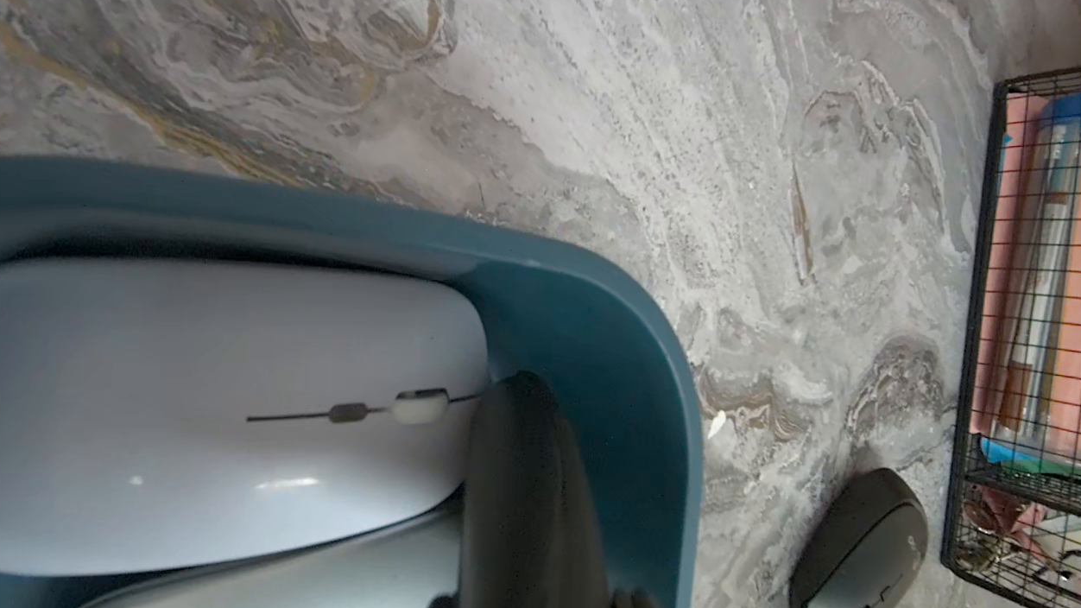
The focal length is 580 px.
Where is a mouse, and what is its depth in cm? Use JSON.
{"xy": [159, 414], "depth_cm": 10.9}
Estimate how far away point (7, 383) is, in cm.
10.0
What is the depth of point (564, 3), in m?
0.18
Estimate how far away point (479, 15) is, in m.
0.17
